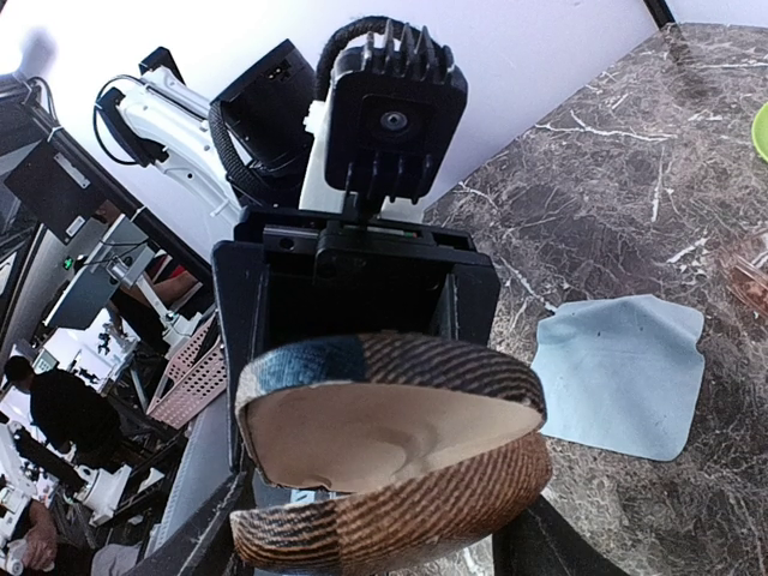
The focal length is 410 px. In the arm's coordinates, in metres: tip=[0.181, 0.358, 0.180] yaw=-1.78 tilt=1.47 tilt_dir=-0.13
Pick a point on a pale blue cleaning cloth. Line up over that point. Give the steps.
Pale blue cleaning cloth: pixel (617, 363)
Going straight down, the gripper lands at: (374, 497)
Gap right in the image ~ 0.075 m
Gap up in the image ~ 0.132 m
Image right, in the arm's axes = (cos(yaw), sin(yaw)) = (cos(-1.78), sin(-1.78)) = (-0.208, -0.978)
Image up, in the arm's axes = (-sin(yaw), cos(yaw)) = (0.978, -0.208)
Move = gap right * image right + gap up * image up = 0.075 * (-0.208, -0.978) + 0.132 * (0.978, -0.208) = (0.113, -0.101) m
Target = tip + move = (0.181, 0.358) + (0.113, -0.101) = (0.294, 0.257) m
Distance to move = sqrt(0.113**2 + (-0.101)**2) = 0.152 m
Lined up before moving (within 0.02 m)? 0.152 >= 0.02, so no
